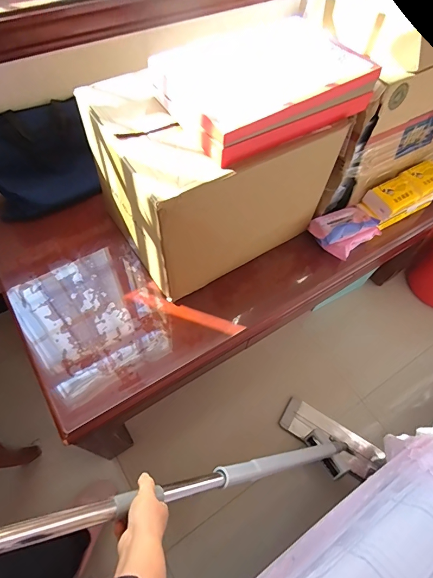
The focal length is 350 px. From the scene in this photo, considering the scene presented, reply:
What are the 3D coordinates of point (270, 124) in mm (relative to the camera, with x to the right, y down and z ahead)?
(93, -284, 612)

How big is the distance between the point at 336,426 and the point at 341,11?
1.231 meters

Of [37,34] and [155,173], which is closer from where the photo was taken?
[155,173]

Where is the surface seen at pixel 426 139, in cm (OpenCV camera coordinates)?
(56.4, -39.9, 94.9)

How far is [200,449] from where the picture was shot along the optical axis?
154.9 centimetres

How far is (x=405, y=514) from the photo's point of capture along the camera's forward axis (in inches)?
27.61

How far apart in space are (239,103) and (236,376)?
47.18 inches

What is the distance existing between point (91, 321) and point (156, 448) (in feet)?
3.356

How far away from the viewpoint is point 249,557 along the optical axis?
1019 mm

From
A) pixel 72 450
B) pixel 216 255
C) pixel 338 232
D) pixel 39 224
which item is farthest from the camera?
pixel 72 450

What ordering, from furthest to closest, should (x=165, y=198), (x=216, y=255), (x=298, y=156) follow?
(x=216, y=255) → (x=298, y=156) → (x=165, y=198)

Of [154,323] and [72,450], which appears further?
[72,450]

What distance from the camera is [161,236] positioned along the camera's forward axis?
2.117ft

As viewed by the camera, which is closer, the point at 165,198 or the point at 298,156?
the point at 165,198

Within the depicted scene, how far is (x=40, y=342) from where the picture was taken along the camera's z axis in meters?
0.790

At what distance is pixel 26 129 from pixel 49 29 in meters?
0.217

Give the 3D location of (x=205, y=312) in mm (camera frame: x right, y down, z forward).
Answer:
(-26, 57, 880)

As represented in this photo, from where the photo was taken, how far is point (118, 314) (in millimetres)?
843

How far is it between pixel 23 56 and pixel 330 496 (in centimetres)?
136.2

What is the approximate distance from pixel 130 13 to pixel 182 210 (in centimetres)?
57.4

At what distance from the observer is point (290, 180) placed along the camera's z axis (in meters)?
0.756

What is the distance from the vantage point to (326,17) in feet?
2.808

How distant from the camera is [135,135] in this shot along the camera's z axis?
25.69 inches
